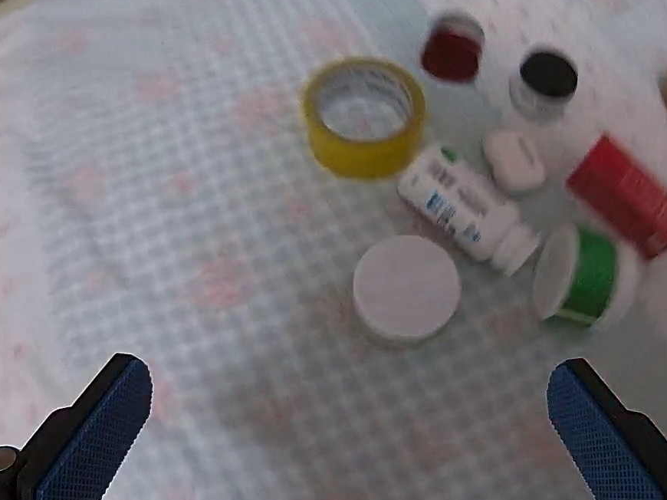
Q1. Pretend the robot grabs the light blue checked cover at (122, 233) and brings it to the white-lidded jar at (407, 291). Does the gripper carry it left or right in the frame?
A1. right

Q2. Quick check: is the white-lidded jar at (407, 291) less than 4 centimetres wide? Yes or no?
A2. no

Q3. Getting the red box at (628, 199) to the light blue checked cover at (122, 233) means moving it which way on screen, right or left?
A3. left

